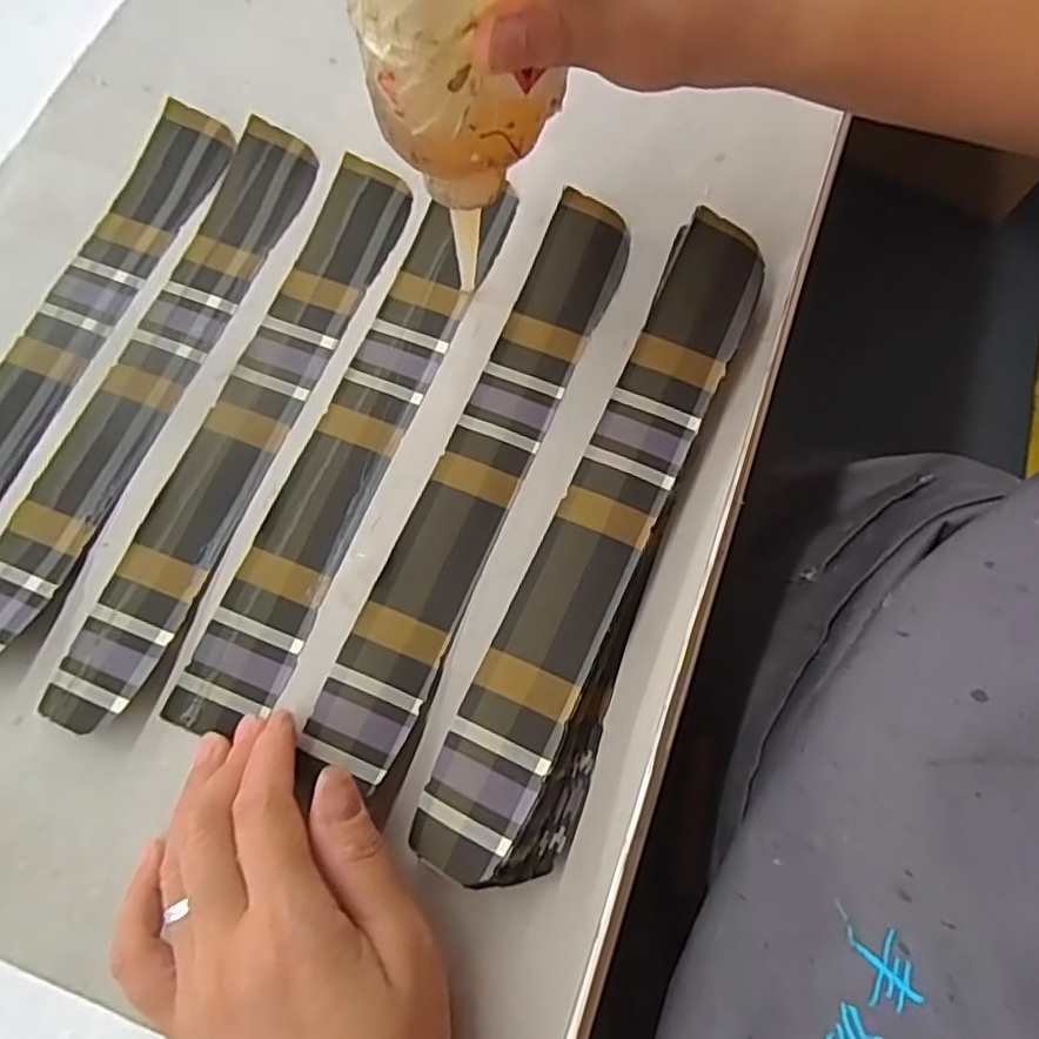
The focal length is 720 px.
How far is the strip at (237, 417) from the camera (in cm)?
29.2
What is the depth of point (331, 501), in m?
0.290
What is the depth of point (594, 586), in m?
0.254
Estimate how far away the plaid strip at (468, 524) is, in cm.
28.4
